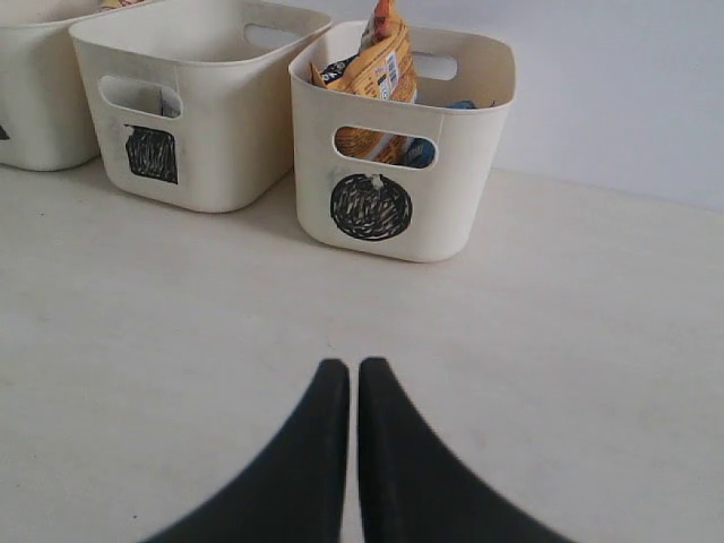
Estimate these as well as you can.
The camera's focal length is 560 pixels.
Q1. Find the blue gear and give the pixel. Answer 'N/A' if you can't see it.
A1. N/A

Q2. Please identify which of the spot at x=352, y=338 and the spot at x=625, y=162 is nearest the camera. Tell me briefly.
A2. The spot at x=352, y=338, it seems.

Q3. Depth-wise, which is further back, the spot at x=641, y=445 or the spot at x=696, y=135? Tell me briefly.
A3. The spot at x=696, y=135 is farther.

